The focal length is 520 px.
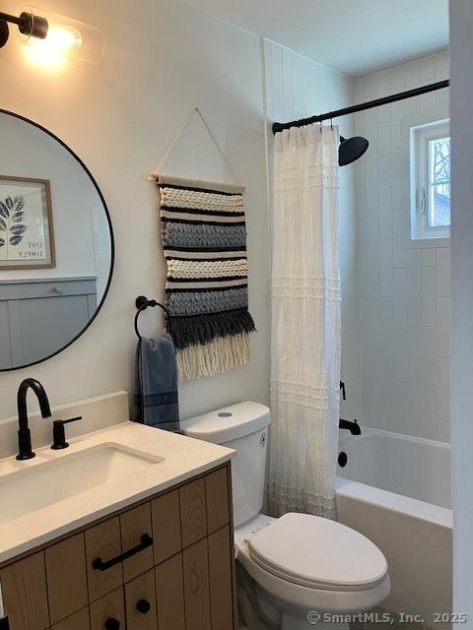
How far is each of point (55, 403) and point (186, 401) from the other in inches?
22.2

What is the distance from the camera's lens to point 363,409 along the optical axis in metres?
3.08

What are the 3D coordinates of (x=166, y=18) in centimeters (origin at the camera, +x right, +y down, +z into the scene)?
(-26, -111, 193)

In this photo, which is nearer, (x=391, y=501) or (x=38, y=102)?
(x=38, y=102)

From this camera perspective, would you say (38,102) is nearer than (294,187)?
Yes

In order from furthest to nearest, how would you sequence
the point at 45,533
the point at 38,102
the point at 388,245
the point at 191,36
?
1. the point at 388,245
2. the point at 191,36
3. the point at 38,102
4. the point at 45,533

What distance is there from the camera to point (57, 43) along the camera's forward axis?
1564 mm

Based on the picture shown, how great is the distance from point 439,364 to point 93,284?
1.89 metres

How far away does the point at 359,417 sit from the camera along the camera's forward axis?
3064 mm

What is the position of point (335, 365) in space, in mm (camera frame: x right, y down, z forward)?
(425, 218, 2221)

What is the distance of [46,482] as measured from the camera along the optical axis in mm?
1486

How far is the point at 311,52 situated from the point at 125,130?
3.95 ft

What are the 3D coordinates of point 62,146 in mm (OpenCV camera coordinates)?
(-551, -535, 1639)

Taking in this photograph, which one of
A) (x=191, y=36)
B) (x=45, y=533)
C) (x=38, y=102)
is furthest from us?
(x=191, y=36)

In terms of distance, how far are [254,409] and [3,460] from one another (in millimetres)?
988

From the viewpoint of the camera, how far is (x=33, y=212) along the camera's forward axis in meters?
1.58

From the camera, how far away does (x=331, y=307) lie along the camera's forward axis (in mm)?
2197

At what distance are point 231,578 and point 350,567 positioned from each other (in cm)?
38

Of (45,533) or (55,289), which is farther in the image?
(55,289)

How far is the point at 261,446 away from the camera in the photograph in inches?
81.9

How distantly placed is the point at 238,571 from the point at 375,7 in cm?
229

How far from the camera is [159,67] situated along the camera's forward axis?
1.92 meters

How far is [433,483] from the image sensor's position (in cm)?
275
